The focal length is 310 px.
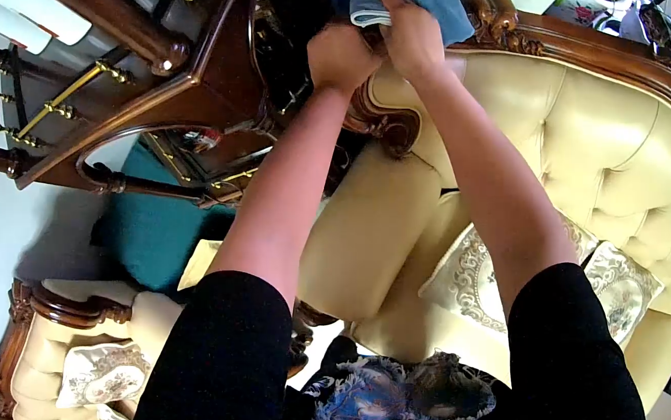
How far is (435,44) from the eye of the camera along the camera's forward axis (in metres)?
0.338

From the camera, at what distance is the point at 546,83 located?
19.62 inches

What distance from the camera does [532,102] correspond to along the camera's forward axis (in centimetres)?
52.2

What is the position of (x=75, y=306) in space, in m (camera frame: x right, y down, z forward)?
(-0.766, 0.320, 0.663)

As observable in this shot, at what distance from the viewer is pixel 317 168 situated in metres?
0.339

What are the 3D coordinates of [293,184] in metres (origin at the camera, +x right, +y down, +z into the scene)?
(-0.042, -0.025, 0.312)

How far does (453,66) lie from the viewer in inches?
19.59

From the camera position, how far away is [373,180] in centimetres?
74.0

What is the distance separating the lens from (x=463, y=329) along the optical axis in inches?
30.88

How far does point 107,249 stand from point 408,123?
3.562 feet

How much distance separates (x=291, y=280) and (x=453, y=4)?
0.426 meters

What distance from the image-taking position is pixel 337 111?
0.371 m

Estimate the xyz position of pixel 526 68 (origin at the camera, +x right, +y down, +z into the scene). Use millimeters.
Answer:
(380, -266, 488)

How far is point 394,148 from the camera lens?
72.0 cm
